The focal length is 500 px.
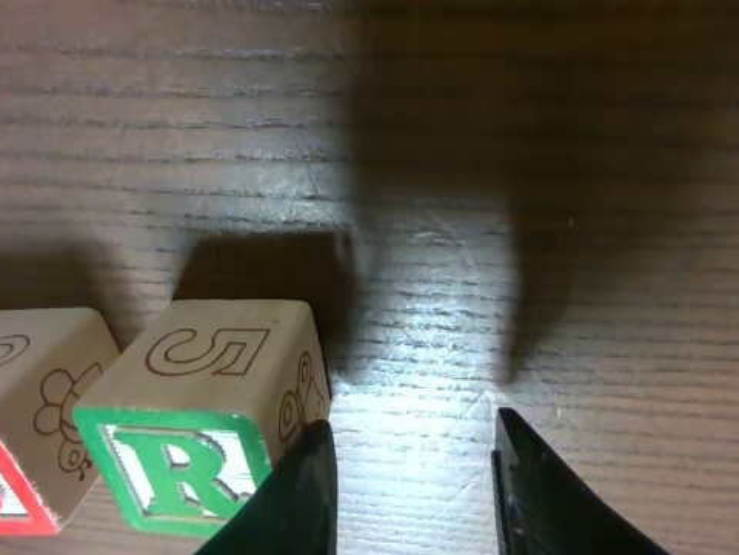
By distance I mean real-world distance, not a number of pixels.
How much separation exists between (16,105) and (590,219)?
0.099 metres

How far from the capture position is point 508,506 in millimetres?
83

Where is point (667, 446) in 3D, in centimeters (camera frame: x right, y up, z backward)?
(6.4, -3.7, -10.3)

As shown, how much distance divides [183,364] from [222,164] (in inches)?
1.35

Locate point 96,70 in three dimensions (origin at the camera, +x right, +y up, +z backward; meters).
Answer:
(-0.044, 0.033, -0.082)

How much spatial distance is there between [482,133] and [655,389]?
63mm

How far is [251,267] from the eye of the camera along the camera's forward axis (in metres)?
0.096

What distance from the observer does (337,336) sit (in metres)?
0.101

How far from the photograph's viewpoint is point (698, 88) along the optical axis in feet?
0.230

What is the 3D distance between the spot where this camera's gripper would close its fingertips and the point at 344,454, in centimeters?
2.7

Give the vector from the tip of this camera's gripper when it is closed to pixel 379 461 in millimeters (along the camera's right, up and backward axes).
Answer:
(-4, -9, -23)

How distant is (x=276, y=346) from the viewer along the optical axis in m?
0.087

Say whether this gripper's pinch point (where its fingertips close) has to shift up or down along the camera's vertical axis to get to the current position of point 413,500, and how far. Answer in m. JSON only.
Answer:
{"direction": "down", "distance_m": 0.021}

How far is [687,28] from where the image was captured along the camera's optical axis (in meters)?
0.067

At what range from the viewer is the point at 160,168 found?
0.292 ft

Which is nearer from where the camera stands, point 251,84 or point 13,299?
point 251,84

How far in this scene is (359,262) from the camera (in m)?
0.092

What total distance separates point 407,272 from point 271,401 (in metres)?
0.033

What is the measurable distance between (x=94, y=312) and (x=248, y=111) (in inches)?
2.18

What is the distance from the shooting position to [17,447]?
0.086m

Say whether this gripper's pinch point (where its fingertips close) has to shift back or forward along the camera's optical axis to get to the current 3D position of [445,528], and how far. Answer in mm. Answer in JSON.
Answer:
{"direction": "forward", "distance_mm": 31}

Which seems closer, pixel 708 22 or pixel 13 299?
pixel 708 22

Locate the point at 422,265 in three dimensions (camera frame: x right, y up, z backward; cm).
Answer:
(1.0, 0.2, -9.1)

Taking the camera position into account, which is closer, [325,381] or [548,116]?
[548,116]
